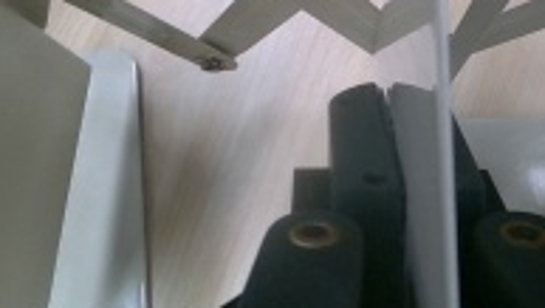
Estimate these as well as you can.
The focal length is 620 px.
Query: Which is nearer to the camera, would you say: the spot at column 159, row 187 or the spot at column 526, row 289?
Result: the spot at column 526, row 289
Query: The spot at column 187, row 151 is how far from the camera?
Result: 21.2cm
Query: Say the depth of the spot at column 114, row 117.
Result: 21.7cm
Query: The spot at column 526, row 289 is how far from the spot at column 159, row 187?
Result: 16.4cm
Query: Depth estimate for the spot at column 512, row 103, please.
Result: 20.1cm
Query: what is distance of the spot at column 108, row 137 to the camera
Result: 21.6cm
Query: How far into the scene is the spot at column 83, row 182, counting from the camera?
Result: 21.5cm
Query: Please give distance of the spot at column 187, row 151 from the spot at column 512, row 103.
Result: 11.1cm
